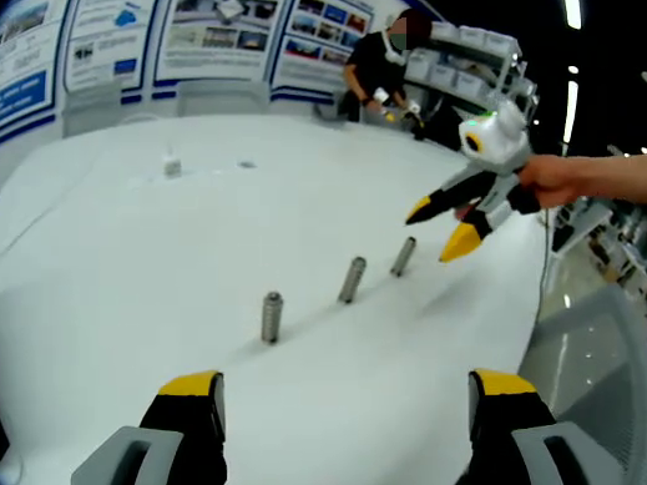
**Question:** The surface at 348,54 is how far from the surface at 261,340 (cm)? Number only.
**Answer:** 287.9

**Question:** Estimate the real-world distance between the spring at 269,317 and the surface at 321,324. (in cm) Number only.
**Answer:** 7.0

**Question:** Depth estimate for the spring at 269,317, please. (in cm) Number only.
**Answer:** 20.2

